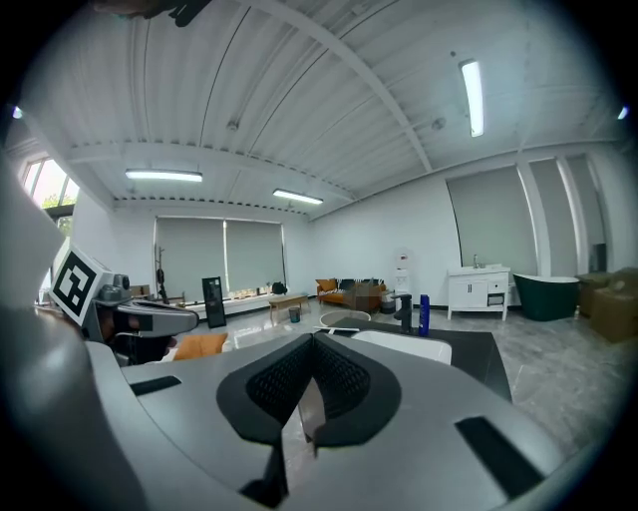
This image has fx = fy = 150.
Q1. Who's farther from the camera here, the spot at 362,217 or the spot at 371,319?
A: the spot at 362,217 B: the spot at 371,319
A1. A

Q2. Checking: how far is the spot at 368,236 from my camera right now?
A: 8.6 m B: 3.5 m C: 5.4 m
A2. B

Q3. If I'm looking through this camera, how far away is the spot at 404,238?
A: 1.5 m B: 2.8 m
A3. B

